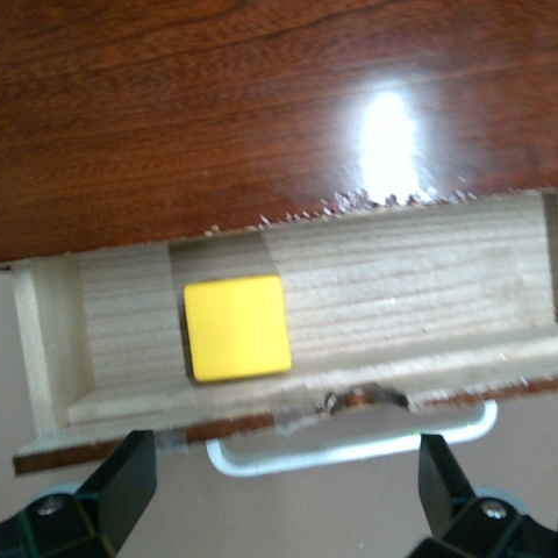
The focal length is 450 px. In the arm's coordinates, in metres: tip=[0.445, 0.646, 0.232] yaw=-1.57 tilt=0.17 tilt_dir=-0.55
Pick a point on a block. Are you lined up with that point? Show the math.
Block: pixel (237, 328)
Going straight down, the gripper lands at: (288, 409)
Error right in the image ≈ -0.025 m
Error up in the image ≈ 0.038 m
Image right, in the arm's axes = (cos(yaw), sin(yaw)) = (cos(-1.57), sin(-1.57)) = (0.001, -1.000)
Image up, in the arm's axes = (-sin(yaw), cos(yaw)) = (1.000, 0.001)
Move = error right · image right + error up · image up = -0.025 · (0.001, -1.000) + 0.038 · (1.000, 0.001) = (0.038, 0.025) m
New position = tip + move = (0.445, 0.646) + (0.038, 0.025) = (0.483, 0.671) m
Distance to move = √(0.038² + 0.025²) = 0.045 m
Lined up (within 0.02 m)? 0.045 ≥ 0.02, so no
